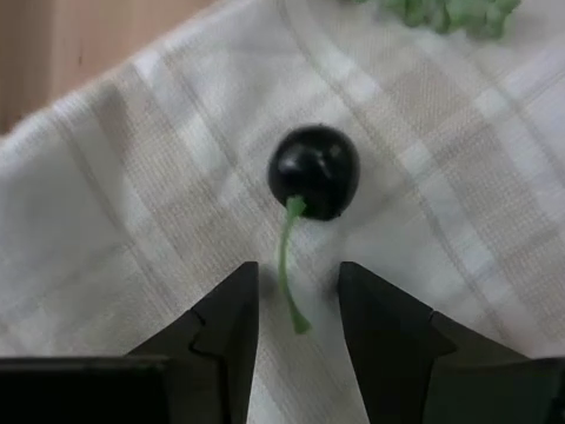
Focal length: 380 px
> How far is pixel 111,283 from where the picture was taken? In mm, please. Leave out the unit.
103
> the depth at the dark cherry? In mm, please. Leave out the unit.
95
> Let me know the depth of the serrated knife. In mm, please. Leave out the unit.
no serrated knife in this image
> How far away from the viewer does pixel 489,46 sit? In mm, please. Leave out the unit.
117
